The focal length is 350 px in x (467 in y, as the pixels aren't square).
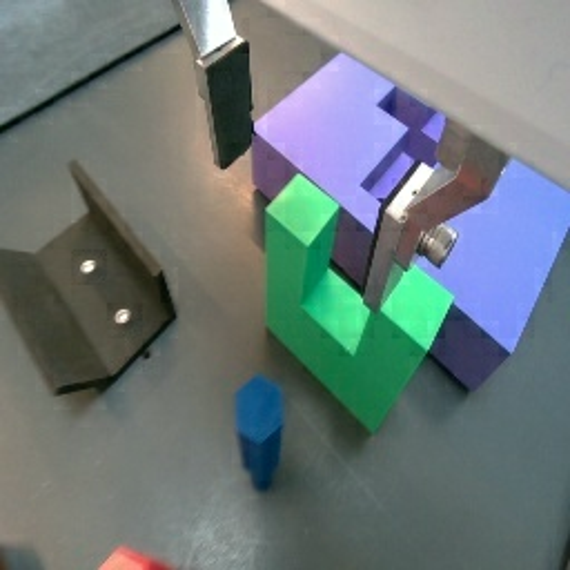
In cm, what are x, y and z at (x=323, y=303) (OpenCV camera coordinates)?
(2.9, 0.9, 22.2)

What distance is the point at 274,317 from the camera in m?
0.255

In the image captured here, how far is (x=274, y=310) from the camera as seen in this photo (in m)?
0.249

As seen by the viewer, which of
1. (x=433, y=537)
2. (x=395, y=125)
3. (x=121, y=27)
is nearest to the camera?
(x=433, y=537)

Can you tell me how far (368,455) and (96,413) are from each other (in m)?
0.190

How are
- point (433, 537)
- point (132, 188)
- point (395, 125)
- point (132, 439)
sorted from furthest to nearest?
1. point (132, 188)
2. point (395, 125)
3. point (132, 439)
4. point (433, 537)

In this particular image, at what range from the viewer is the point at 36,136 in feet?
1.195

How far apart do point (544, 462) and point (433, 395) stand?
0.252 ft

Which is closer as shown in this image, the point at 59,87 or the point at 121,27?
the point at 59,87

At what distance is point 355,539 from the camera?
0.701ft

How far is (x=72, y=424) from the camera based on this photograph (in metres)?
0.239

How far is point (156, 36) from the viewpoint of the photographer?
443mm

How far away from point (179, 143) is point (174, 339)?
0.570 ft

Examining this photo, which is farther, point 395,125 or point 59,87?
point 59,87

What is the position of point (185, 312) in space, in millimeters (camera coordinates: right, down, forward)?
(-74, 17, 279)

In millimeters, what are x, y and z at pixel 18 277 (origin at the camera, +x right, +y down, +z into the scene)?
(-195, -4, 259)

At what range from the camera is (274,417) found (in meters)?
0.144

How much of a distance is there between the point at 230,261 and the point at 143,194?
10.5 cm

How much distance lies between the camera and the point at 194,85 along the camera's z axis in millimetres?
408

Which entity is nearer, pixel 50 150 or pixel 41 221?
pixel 41 221

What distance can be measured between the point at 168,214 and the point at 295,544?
0.231 m

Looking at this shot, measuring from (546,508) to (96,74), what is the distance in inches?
20.81

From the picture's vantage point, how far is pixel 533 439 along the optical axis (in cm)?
24.2
